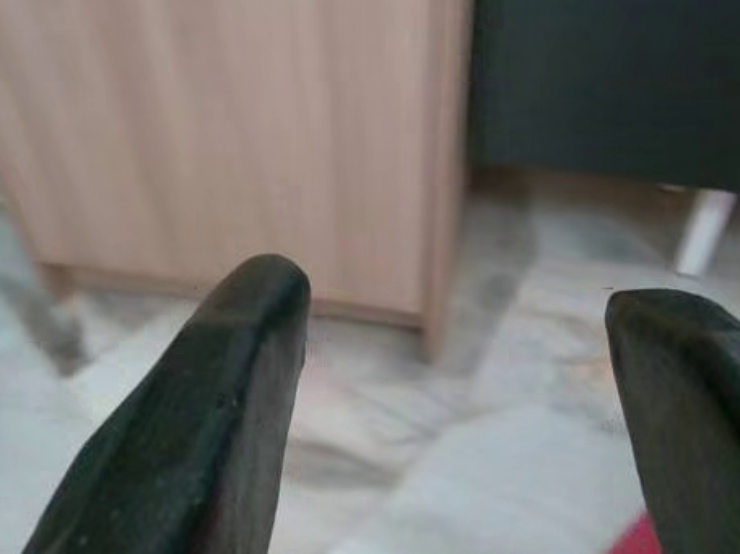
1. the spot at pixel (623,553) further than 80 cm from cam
no
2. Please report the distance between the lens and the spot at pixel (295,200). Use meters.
0.757 m
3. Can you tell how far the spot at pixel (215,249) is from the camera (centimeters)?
83.6 cm
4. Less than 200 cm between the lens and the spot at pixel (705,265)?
yes
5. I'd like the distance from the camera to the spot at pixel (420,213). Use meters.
0.732 m
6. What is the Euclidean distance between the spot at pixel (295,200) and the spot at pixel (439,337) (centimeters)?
27.0 cm
